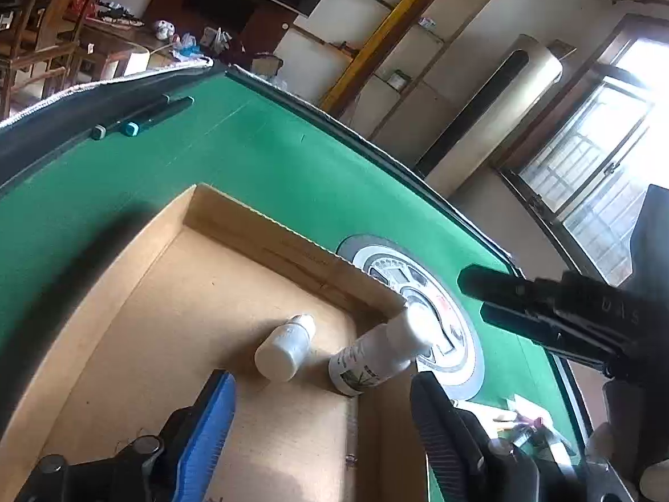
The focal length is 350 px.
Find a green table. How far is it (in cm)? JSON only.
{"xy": [43, 210], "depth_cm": 18.2}
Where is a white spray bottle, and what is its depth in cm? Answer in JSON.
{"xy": [373, 353], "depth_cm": 20.8}
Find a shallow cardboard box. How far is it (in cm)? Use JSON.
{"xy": [224, 226], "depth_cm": 25.9}
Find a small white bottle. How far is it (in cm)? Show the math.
Location: (284, 348)
Endpoints: (271, 332), (304, 361)
Span in the image = √((304 − 271)² + (361 − 332)²) = 44 px
Physical span ≈ 2.6 cm
Depth = focal length × physical span ÷ span in the image = 350 × 2.6 ÷ 44 = 20.7 cm
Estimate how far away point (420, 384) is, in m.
0.107
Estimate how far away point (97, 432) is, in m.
0.129
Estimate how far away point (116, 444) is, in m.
0.131
